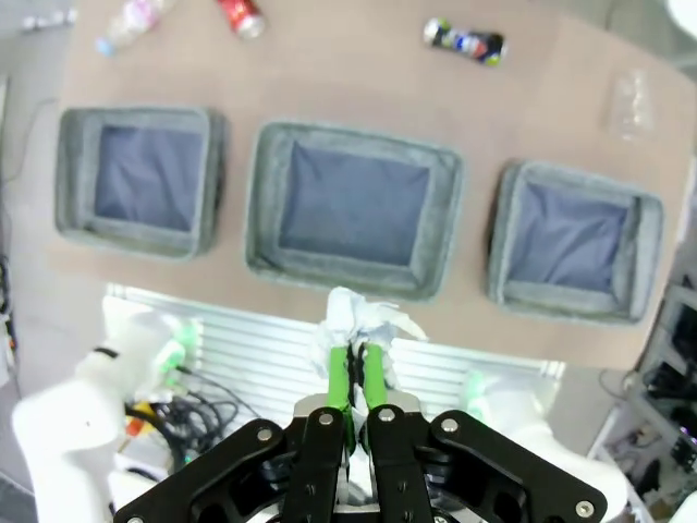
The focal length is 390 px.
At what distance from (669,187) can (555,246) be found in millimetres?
285

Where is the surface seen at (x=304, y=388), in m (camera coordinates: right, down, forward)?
(-0.089, 0.257, 0.844)

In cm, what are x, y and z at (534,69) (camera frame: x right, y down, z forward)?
(29.8, -31.7, 52.6)

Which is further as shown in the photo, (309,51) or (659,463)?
(659,463)

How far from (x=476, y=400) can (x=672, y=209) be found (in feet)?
1.88

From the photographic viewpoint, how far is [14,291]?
164.3 cm

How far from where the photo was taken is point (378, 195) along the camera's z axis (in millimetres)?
587

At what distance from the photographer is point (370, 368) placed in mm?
131

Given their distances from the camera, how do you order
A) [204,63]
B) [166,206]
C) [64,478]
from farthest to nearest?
[166,206] > [204,63] > [64,478]

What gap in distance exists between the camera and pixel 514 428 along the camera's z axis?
2.223 feet

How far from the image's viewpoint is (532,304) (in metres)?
0.59

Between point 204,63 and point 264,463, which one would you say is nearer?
point 264,463

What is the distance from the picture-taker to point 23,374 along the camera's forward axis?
1.78m

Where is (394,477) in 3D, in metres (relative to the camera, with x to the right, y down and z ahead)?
(0.012, 0.048, 0.084)

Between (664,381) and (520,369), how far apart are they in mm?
1273

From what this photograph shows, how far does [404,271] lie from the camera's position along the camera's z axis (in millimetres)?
612

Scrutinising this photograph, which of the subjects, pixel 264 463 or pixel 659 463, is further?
pixel 659 463

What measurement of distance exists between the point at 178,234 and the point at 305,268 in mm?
218

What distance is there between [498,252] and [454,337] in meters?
0.17

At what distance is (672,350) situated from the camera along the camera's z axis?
129.0 centimetres

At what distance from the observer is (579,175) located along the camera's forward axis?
1.644 feet

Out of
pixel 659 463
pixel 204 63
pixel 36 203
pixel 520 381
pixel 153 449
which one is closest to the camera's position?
pixel 204 63

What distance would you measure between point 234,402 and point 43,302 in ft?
5.04
